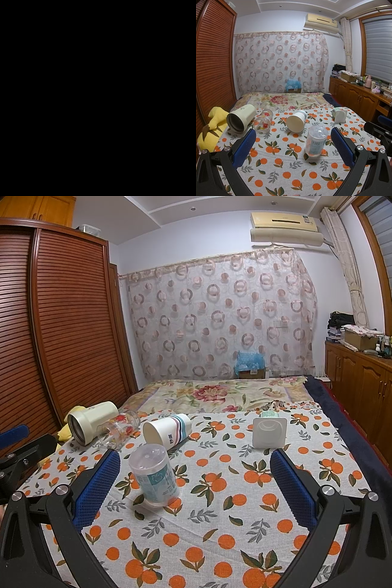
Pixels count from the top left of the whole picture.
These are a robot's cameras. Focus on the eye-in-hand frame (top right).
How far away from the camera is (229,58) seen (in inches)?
38.28

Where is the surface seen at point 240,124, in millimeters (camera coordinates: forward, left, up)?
(340, 230, -113)

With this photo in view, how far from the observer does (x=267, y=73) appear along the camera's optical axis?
6.865 ft

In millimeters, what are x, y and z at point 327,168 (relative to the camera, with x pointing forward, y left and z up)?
(189, -94, -192)

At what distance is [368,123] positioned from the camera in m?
0.116

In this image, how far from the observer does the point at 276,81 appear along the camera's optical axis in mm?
2188

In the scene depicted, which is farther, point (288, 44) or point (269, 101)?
point (288, 44)

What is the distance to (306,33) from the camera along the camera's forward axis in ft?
6.090

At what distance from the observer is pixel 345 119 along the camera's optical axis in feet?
1.364

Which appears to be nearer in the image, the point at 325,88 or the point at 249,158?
the point at 249,158

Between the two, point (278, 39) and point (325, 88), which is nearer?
point (278, 39)

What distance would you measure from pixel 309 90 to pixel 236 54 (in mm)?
2092

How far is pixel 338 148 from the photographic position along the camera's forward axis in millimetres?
83

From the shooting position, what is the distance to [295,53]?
202.8 cm

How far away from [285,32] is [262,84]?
1.392 metres

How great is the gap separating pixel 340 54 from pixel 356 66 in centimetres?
62.2

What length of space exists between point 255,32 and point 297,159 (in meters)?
2.491

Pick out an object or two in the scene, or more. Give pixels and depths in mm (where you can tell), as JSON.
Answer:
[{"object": "flowered glass", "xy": [263, 121]}, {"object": "clear plastic cup", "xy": [316, 141]}, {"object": "orange-print cloth", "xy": [279, 162], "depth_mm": 210}, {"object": "cream mug", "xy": [241, 118], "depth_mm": 286}, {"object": "striped paper cup", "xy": [296, 121], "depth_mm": 324}, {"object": "brown sliding wardrobe", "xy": [203, 75]}]
